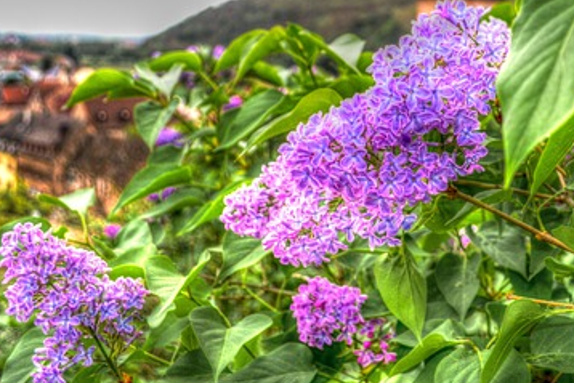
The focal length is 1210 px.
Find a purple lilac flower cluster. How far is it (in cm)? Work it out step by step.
Pixel: (379, 145)
Endpoints: (266, 247), (507, 29)
Apparent span = √((507 − 266)² + (247 − 29)²) = 325 px
True span ≈ 15.7 cm
Distance = focal length × true span / apparent span = 1210 × 15.7 / 325 = 58.5 cm
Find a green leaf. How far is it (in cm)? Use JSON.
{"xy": [560, 53], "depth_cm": 50.7}
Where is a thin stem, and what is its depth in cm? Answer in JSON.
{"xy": [539, 233], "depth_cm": 62.9}
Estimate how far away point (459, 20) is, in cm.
62.3
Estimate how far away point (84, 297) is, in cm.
64.6
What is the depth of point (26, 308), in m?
0.642
